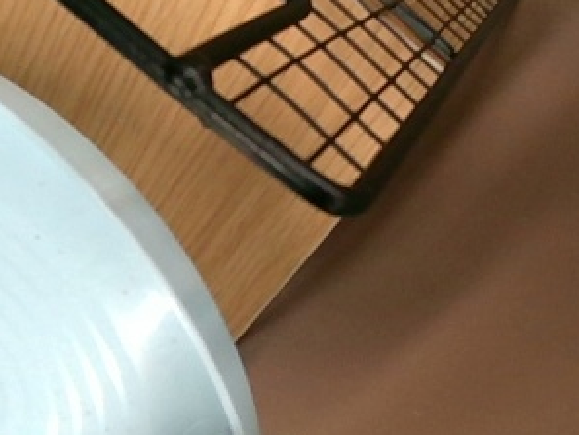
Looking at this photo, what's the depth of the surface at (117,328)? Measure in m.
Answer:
It's roughly 0.165 m from the lens.
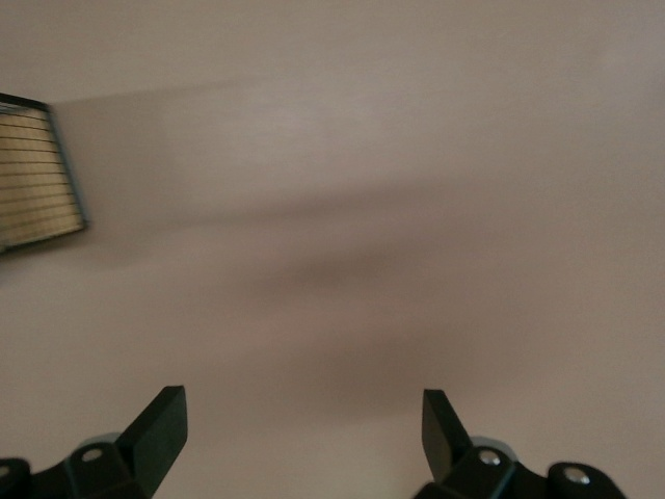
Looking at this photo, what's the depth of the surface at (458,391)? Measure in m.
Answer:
It's roughly 0.604 m from the lens.
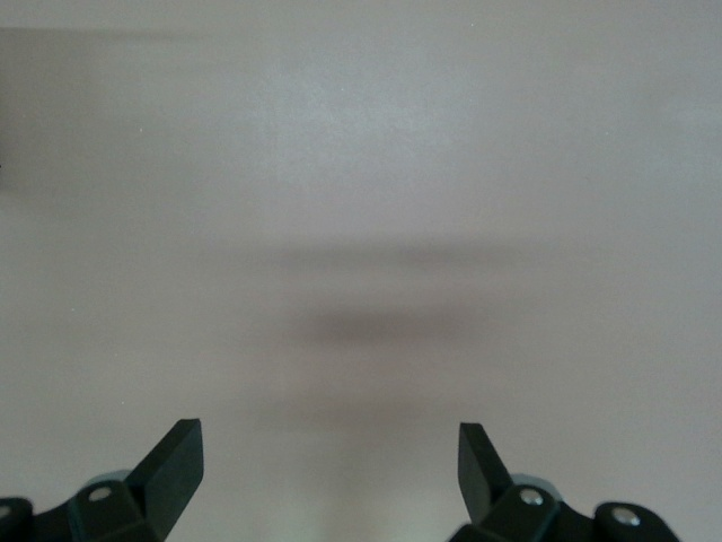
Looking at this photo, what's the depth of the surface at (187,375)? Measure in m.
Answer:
It's roughly 0.569 m from the lens.
